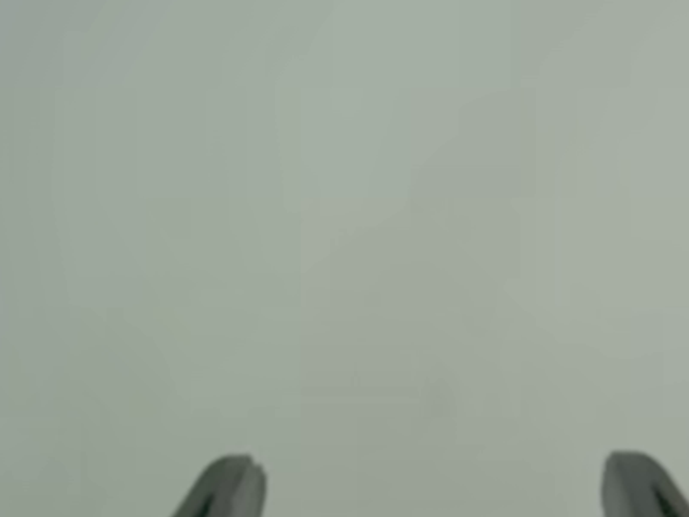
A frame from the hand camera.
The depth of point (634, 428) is 56 centimeters.
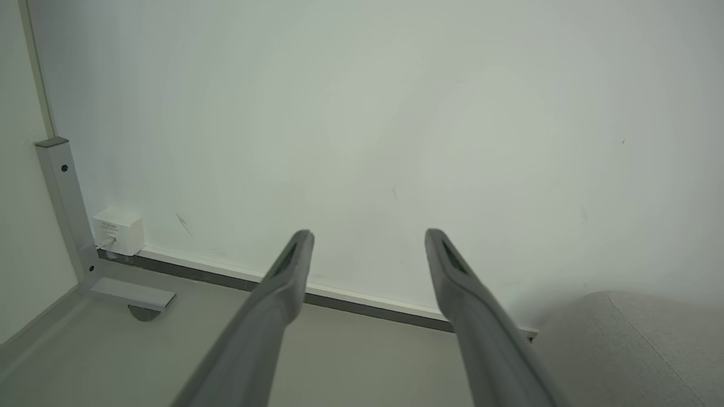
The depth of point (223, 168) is 58 centimeters.
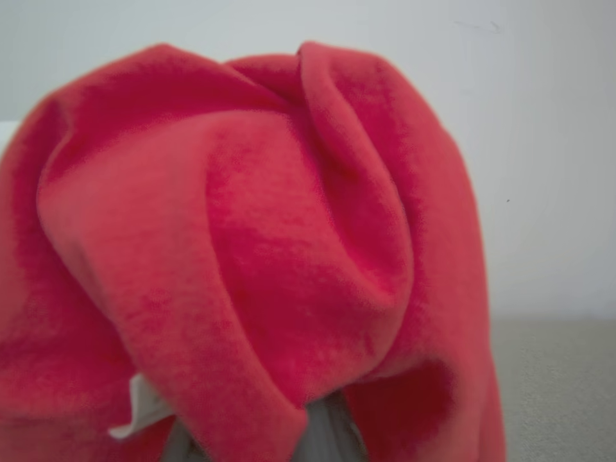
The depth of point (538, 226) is 67 centimeters.
